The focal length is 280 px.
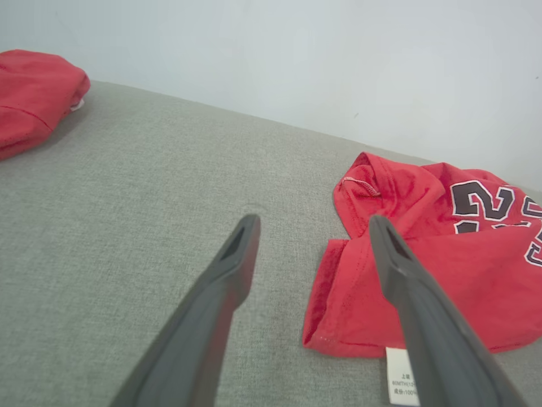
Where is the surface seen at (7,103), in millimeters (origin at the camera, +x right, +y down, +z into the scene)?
(-211, -80, 234)

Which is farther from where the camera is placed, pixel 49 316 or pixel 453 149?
pixel 453 149

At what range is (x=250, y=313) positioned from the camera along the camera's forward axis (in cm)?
17.8

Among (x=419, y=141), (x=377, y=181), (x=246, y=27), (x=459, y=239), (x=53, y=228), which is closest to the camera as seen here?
(x=53, y=228)

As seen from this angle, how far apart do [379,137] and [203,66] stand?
0.42 m

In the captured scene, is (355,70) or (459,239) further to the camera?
(355,70)

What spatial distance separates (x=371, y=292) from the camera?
0.18m

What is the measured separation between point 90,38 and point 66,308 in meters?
0.58

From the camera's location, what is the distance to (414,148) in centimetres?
66.0

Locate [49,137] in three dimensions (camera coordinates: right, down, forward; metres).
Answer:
(-0.209, -0.063, 0.277)

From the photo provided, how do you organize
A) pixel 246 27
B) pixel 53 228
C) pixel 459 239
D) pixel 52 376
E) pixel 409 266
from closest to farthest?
1. pixel 409 266
2. pixel 52 376
3. pixel 53 228
4. pixel 459 239
5. pixel 246 27

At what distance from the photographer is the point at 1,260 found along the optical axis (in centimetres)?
17.7

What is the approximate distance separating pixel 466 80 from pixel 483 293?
0.57 meters

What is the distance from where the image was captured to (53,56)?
30.0cm

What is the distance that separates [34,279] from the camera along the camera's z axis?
0.563 feet

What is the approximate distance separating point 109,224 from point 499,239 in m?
0.34

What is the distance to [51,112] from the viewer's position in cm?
25.6

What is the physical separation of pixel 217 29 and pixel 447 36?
46.2cm

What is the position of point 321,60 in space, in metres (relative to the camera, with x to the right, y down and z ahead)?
(0.104, -0.295, 0.558)

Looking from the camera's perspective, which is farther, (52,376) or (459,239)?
(459,239)

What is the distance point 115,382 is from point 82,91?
288mm

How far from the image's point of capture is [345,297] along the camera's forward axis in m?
0.17

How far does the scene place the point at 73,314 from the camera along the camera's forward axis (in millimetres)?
162
